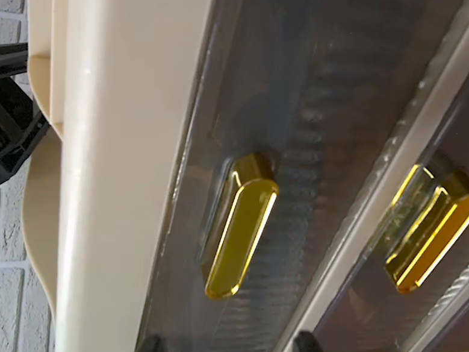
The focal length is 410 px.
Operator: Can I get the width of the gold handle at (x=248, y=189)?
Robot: 0.6 inches
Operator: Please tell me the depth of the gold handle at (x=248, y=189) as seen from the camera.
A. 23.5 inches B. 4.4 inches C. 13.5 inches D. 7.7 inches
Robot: B
